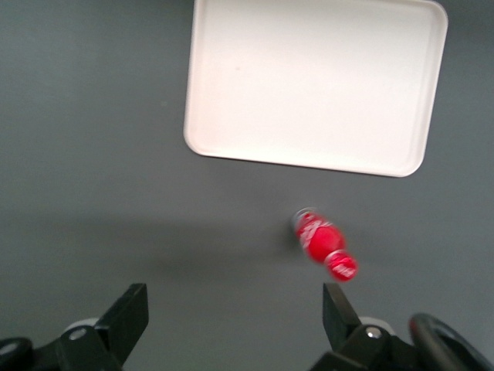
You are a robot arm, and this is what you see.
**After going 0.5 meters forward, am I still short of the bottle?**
No

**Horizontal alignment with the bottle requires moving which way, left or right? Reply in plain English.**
Horizontally, the bottle is offset from the gripper to the right.

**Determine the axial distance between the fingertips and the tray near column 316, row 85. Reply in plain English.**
Along the tool axis, the tray sits beyond the tool tip by 0.33 meters.

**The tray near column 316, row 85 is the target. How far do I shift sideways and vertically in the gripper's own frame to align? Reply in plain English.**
To line the gripper up with the tray near column 316, row 85 in its own frame, it should move 0.11 meters to the right and 0.17 meters up.

